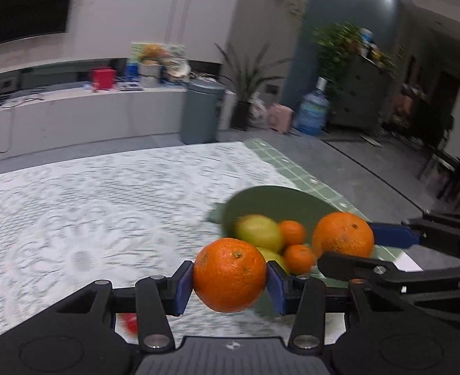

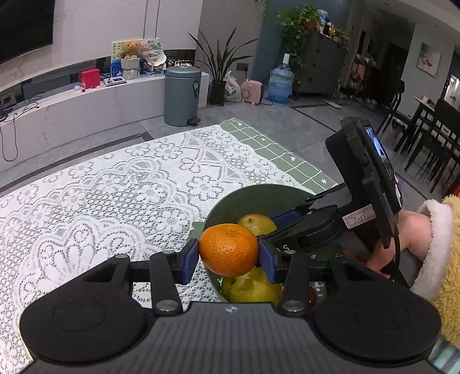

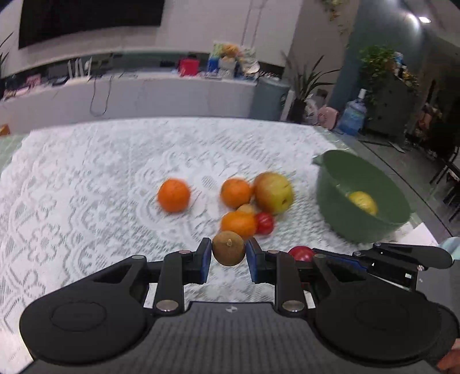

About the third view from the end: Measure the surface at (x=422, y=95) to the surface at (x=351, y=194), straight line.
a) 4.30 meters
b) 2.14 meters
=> a
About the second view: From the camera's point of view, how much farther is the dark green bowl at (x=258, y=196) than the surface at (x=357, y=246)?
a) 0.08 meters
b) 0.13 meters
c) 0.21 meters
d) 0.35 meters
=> b
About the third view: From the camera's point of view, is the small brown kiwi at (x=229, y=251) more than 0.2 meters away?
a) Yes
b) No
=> b
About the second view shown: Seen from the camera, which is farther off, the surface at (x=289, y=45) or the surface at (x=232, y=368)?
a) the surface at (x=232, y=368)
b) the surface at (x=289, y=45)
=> b
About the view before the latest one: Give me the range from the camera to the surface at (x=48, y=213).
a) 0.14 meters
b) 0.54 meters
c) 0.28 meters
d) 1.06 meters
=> c
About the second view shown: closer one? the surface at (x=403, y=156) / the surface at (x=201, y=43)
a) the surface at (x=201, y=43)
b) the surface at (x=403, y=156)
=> a
